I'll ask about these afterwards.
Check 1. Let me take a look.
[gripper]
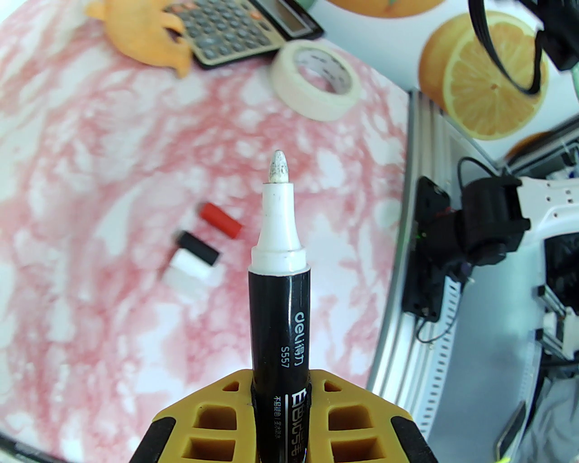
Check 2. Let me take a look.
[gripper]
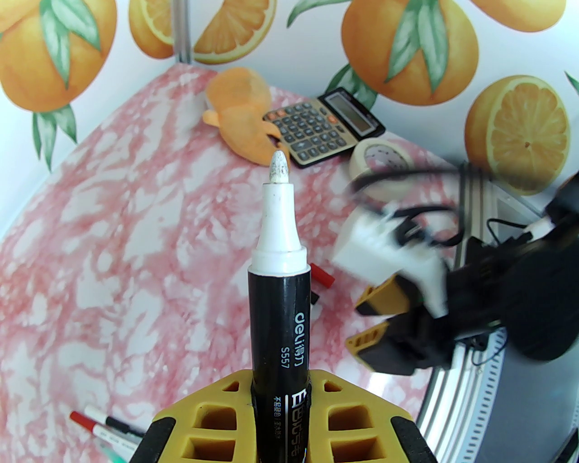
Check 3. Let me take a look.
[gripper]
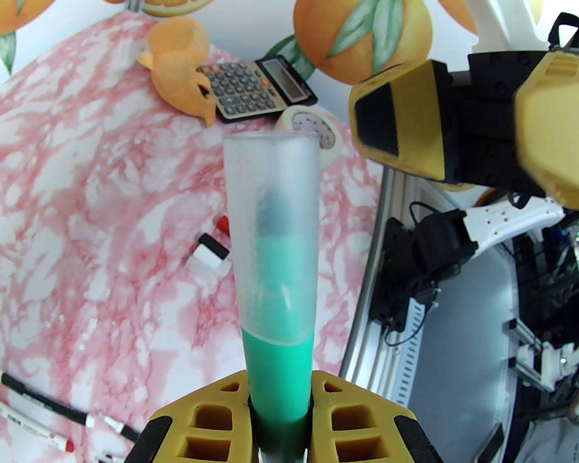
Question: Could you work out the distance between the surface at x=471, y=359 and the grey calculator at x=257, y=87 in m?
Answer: 0.65 m

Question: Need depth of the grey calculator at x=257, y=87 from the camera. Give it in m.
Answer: 0.48 m

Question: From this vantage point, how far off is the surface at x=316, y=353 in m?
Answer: 0.35 m

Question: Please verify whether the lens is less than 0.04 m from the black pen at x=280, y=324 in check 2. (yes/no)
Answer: no

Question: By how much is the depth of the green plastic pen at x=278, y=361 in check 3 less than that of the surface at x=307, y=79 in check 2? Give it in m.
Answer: 0.55 m

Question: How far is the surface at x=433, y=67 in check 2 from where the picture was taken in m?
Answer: 0.45 m

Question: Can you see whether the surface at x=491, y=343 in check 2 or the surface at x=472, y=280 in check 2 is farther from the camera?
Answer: the surface at x=491, y=343 in check 2

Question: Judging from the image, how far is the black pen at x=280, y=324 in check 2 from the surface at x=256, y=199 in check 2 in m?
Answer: 0.39 m

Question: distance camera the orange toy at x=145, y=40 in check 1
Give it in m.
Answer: 0.25 m

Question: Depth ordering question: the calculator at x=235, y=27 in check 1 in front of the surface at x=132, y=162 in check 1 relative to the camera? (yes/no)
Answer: no

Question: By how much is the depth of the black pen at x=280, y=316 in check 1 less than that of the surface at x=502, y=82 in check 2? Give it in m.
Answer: 0.33 m

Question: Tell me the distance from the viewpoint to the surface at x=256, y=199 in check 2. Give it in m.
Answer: 0.45 m

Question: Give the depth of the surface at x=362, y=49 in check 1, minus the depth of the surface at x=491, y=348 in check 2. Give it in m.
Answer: 0.09 m

